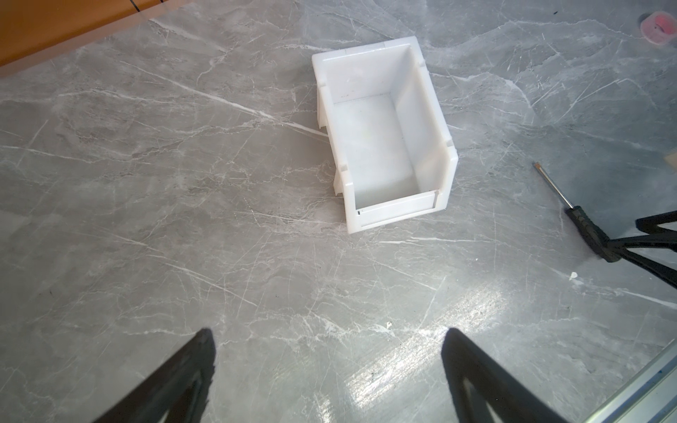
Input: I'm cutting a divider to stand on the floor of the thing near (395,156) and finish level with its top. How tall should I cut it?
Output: 77 millimeters.
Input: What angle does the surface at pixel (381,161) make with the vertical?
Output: 90 degrees.
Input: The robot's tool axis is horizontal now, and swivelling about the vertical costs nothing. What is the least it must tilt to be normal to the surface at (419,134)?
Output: 1 degree.
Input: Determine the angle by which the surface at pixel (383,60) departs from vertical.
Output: 0 degrees.
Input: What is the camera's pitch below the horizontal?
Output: 78 degrees.
